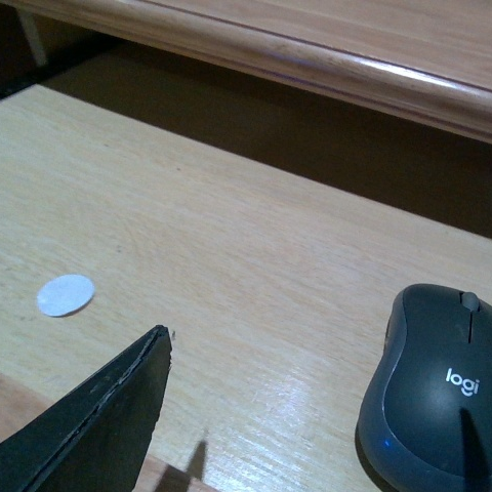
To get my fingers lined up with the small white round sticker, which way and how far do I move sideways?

119 mm to the left.

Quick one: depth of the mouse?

Roughly 138 mm.

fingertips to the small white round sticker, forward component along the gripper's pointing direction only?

Roughly 80 mm.

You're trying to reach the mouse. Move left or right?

Right.

